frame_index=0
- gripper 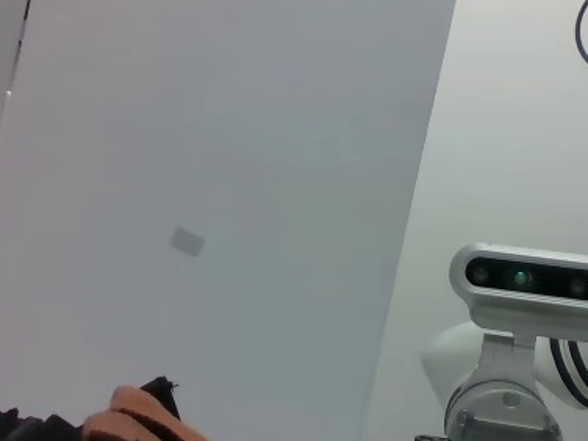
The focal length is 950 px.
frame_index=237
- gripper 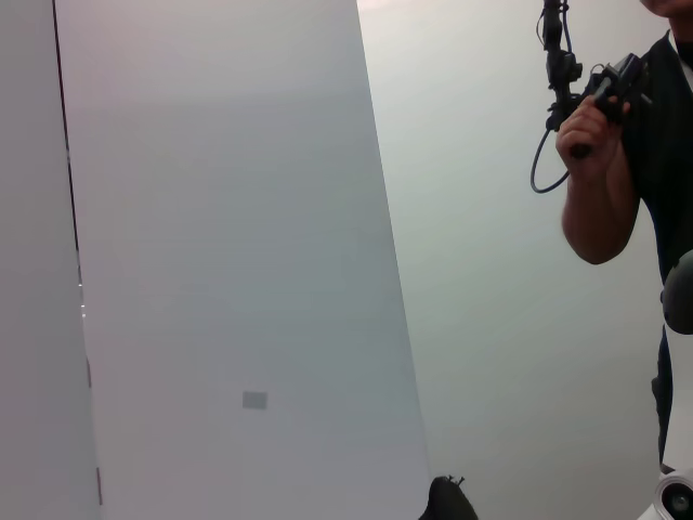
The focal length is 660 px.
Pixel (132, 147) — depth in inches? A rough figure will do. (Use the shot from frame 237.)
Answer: roughly 35 in
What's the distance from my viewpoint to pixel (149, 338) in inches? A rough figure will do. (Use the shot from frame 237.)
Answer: roughly 33 in
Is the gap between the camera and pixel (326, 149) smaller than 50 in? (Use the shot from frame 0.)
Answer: yes
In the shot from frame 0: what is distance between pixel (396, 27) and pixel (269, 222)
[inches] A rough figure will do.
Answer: roughly 9 in
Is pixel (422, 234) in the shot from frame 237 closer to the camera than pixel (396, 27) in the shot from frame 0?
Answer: no
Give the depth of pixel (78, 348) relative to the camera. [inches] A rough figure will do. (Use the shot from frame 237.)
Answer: roughly 32 in
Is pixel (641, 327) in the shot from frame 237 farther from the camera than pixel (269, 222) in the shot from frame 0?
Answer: yes
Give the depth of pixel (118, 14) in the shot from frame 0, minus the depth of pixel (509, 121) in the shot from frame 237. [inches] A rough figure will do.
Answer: -39 in
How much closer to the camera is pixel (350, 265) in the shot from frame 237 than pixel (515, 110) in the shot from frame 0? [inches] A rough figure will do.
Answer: 44 in
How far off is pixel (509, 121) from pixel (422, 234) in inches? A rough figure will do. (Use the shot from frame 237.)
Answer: roughly 16 in
